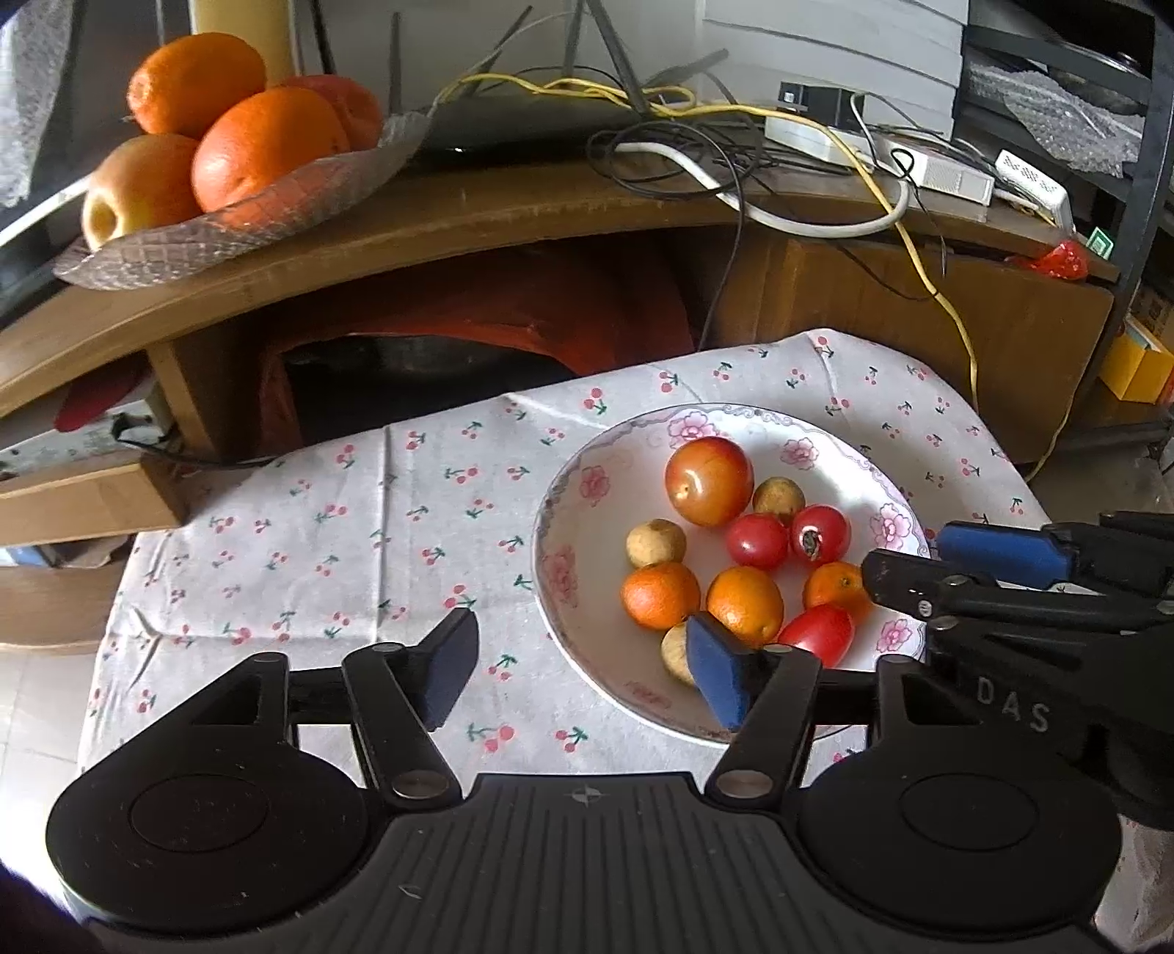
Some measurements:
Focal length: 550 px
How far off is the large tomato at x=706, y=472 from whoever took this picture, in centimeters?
About 24.7 centimeters.

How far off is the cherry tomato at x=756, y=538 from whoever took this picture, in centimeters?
About 23.9 centimeters.

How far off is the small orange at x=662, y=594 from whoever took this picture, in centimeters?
About 21.6 centimeters.

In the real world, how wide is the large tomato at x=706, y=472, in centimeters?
About 4.2 centimeters.

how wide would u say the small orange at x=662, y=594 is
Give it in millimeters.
About 31 millimeters.

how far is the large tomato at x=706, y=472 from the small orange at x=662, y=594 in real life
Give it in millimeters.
About 64 millimeters.

